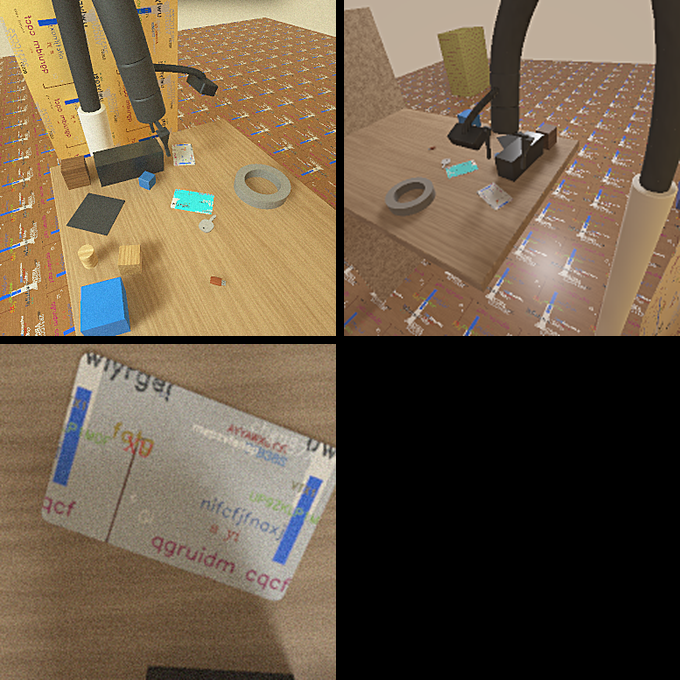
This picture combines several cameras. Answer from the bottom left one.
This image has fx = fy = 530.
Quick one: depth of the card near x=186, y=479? 173 millimetres
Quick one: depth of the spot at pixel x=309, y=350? 162 millimetres
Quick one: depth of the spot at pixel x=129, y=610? 186 millimetres
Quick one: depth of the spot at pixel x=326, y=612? 181 millimetres
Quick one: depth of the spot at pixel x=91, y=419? 170 millimetres
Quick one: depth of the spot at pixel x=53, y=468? 175 millimetres
